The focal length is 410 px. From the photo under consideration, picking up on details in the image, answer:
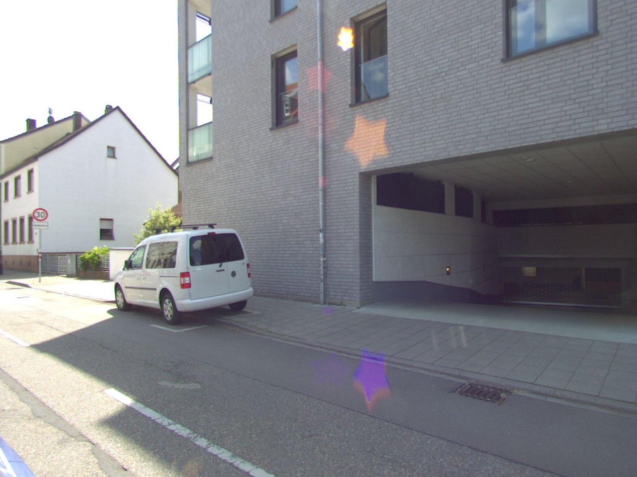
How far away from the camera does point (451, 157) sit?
26.3ft

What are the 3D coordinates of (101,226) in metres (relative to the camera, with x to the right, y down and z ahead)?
(-15.05, -0.83, 28.72)

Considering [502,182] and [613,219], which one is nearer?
[502,182]

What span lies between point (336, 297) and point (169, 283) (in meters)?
3.70

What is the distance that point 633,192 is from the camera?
16.6m

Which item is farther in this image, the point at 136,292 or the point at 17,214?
the point at 17,214

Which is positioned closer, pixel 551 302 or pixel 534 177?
pixel 534 177

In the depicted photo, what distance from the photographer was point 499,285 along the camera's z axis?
68.5ft

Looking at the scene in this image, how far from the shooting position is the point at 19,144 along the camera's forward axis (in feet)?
109

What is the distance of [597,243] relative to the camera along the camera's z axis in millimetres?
18950

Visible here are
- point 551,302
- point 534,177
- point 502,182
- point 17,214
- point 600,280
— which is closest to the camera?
point 534,177

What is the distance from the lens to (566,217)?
65.2 ft

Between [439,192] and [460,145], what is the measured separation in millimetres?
4952

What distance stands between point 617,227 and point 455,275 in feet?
35.6

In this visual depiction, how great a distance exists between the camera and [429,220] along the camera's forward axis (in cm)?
1170

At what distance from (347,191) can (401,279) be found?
9.03 feet

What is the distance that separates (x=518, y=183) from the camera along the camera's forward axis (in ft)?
45.2

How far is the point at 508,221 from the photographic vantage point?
69.5 feet

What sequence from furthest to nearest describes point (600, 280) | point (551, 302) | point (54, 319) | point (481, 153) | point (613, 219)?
point (600, 280) > point (551, 302) > point (613, 219) > point (54, 319) > point (481, 153)

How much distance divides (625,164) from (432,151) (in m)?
6.50

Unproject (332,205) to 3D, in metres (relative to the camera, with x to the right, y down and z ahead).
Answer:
(0.34, -0.75, 9.71)

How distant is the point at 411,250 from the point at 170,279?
6106mm

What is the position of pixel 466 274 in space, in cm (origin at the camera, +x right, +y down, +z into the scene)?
(499, 117, 1376)
